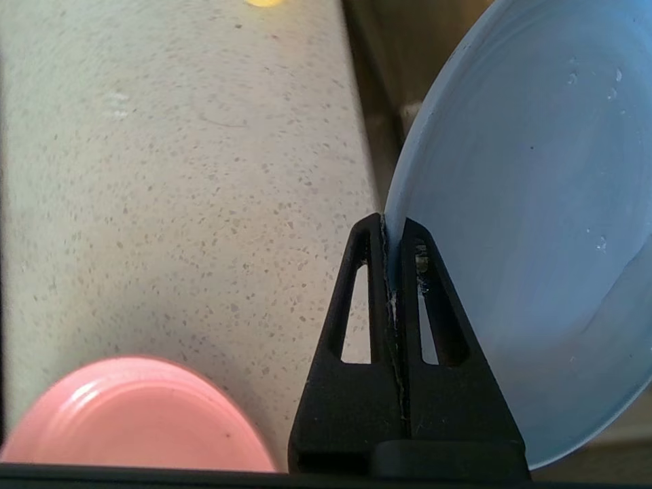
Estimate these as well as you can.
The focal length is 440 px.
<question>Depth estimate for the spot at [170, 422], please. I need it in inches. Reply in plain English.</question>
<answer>The spot at [170, 422] has a depth from the camera of 11.3 inches.</answer>
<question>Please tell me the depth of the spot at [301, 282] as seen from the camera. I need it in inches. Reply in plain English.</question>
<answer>Relative to the camera, the spot at [301, 282] sits at a depth of 11.1 inches.</answer>
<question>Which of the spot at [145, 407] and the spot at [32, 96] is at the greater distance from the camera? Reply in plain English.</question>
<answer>Checking the spot at [145, 407] against the spot at [32, 96], the farther from the camera turns out to be the spot at [32, 96].</answer>
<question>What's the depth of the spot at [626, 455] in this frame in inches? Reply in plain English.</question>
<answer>From where the picture was taken, the spot at [626, 455] is about 14.7 inches away.</answer>
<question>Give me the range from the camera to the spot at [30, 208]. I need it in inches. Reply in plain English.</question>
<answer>The spot at [30, 208] appears at a camera distance of 13.6 inches.</answer>
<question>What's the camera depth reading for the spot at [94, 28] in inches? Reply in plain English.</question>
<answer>Along the camera's viewing axis, the spot at [94, 28] is 14.2 inches out.</answer>
